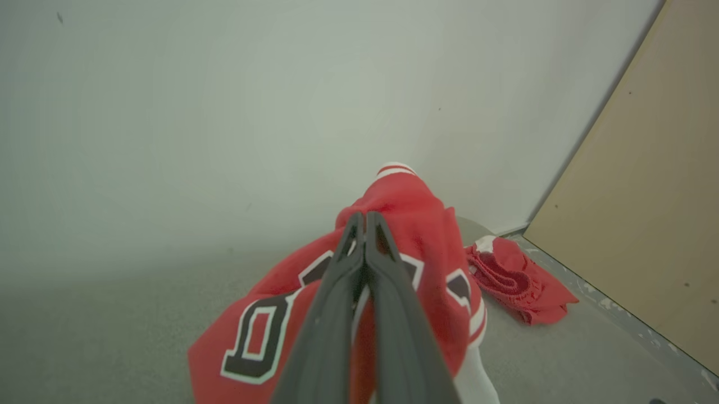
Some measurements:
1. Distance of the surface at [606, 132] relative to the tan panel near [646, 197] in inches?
10 inches
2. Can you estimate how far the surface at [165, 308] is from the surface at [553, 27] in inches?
37 inches
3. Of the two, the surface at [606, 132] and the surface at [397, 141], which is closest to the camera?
the surface at [397, 141]
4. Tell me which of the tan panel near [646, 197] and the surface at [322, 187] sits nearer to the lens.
the surface at [322, 187]
